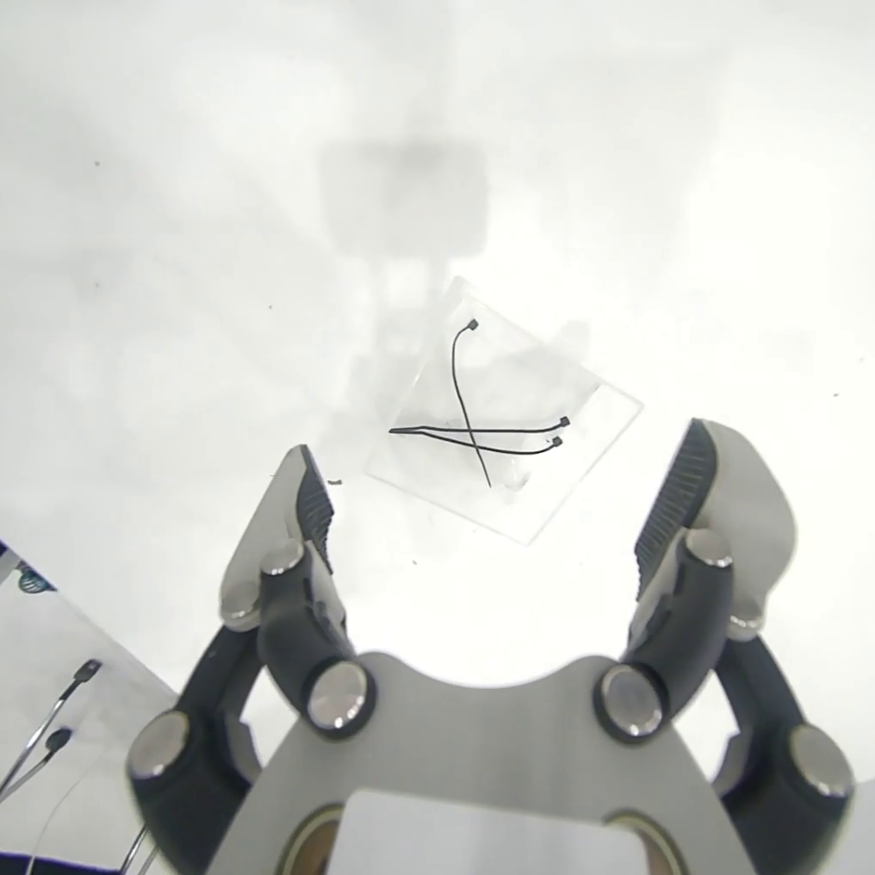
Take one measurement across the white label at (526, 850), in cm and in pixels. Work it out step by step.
Physical size ~ 3.6 cm
Opposite edges: (333, 850), (643, 850)
Size in the image = 643 - 333 = 310 px
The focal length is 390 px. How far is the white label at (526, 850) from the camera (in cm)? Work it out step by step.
Depth = focal length * physical size / size in the image = 390 * 3.6 / 310 = 4.5 cm
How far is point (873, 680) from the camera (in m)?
0.32
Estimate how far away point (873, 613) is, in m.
0.28
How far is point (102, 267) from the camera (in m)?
0.17
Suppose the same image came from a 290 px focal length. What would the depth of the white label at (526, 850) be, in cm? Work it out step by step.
Depth = focal length * physical size / size in the image = 290 * 3.6 / 310 = 3.4 cm
